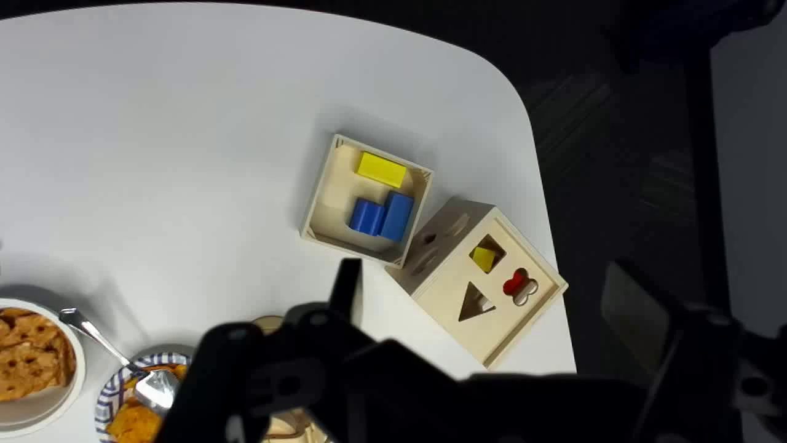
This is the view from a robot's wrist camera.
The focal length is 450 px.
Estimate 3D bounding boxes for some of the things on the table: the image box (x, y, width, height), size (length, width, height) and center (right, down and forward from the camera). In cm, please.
wooden shape sorter box: [386, 198, 182, 171], [17.8, 14.9, 12.4], [10.7, 7.3, 59.0] cm
wooden shape sorter box: [301, 134, 132, 134], [14.1, 13.6, 3.2], [-3.4, -2.4, 59.2] cm

